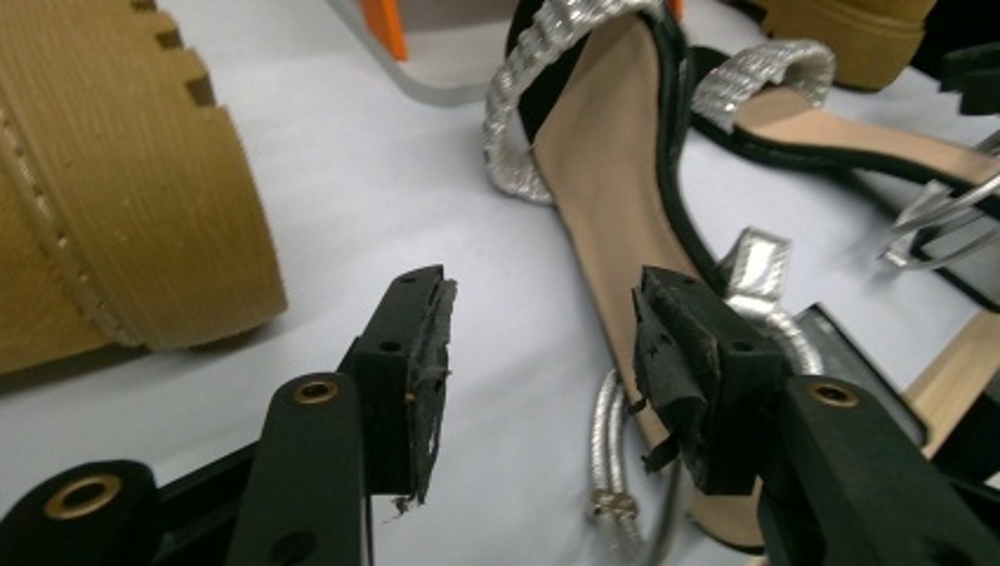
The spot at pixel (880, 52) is 33 mm above the table.
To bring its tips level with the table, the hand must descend 78 mm.
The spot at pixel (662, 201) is 53 mm above the table.
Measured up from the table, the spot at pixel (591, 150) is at 36 mm.
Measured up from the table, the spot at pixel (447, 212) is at 0 mm.
